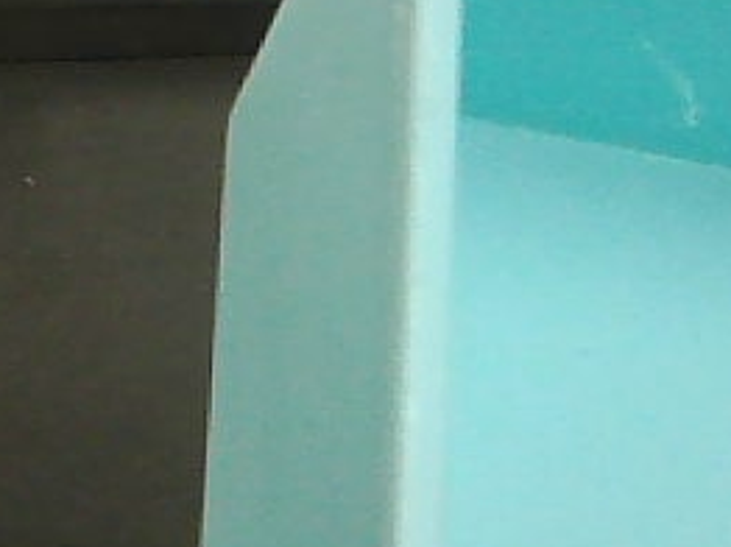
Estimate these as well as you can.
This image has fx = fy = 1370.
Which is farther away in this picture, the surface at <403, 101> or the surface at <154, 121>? surface at <154, 121>
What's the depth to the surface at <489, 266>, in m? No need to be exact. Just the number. 0.22
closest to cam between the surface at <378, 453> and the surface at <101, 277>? surface at <378, 453>
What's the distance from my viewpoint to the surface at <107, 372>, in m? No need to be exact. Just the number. 0.71
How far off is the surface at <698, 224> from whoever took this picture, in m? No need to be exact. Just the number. 0.23
